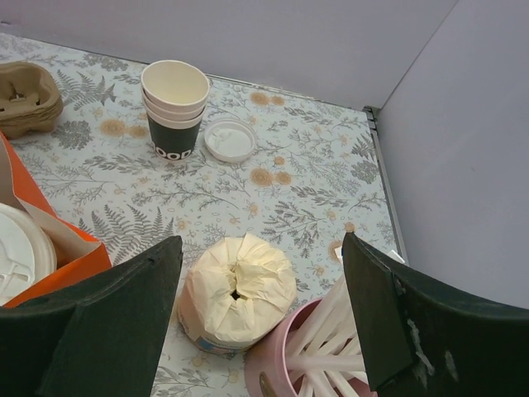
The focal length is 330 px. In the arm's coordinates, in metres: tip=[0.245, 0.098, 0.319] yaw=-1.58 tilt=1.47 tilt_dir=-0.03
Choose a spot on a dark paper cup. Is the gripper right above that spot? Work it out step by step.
Dark paper cup: pixel (173, 138)
Spot straight below the gripper: (214, 333)
Error right in the picture: about -0.080 m
Error up in the picture: about 0.272 m
Picture right, in the arm's axes = (cos(yaw), sin(yaw)) = (cos(-1.58), sin(-1.58)) = (-0.009, -1.000)
Picture up, in the arm's axes = (-sin(yaw), cos(yaw)) = (1.000, -0.009)
Move = error right * picture right + error up * picture up = -0.080 * (-0.009, -1.000) + 0.272 * (1.000, -0.009) = (0.273, 0.078) m
New position = tip + move = (0.245, 0.098) + (0.273, 0.078) = (0.518, 0.176) m
Distance to move = sqrt(0.273^2 + 0.078^2) = 0.284 m
Lined up (within 0.02 m)? 0.284 >= 0.02, so no
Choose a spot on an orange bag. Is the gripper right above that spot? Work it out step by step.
Orange bag: pixel (88, 265)
Spot straight below the gripper: (214, 333)
Error right in the picture: about -0.087 m
Error up in the picture: about 0.005 m
Picture right, in the arm's axes = (cos(yaw), sin(yaw)) = (cos(-1.58), sin(-1.58)) = (-0.009, -1.000)
Picture up, in the arm's axes = (-sin(yaw), cos(yaw)) = (1.000, -0.009)
Move = error right * picture right + error up * picture up = -0.087 * (-0.009, -1.000) + 0.005 * (1.000, -0.009) = (0.006, 0.087) m
New position = tip + move = (0.245, 0.098) + (0.006, 0.087) = (0.251, 0.185) m
Distance to move = sqrt(0.006^2 + 0.087^2) = 0.087 m
Lined up (within 0.02 m)? 0.087 >= 0.02, so no
